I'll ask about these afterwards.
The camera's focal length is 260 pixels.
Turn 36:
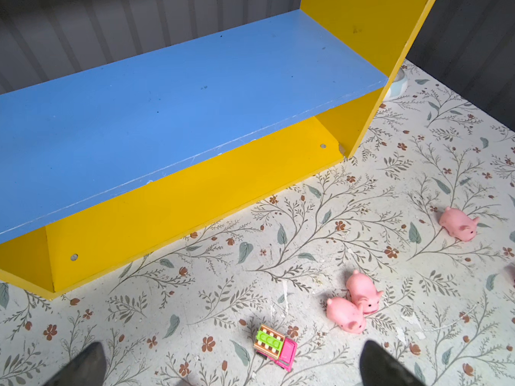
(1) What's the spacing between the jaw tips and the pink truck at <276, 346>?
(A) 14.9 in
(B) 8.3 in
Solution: B
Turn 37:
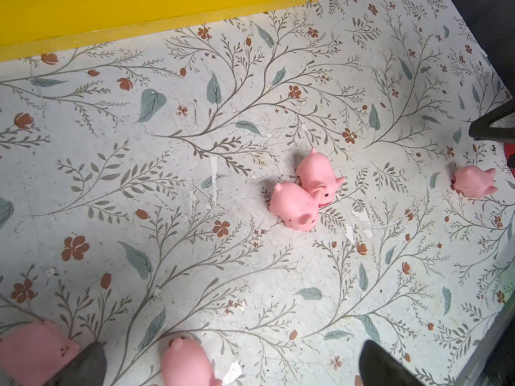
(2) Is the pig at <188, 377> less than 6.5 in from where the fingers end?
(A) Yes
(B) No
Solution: A
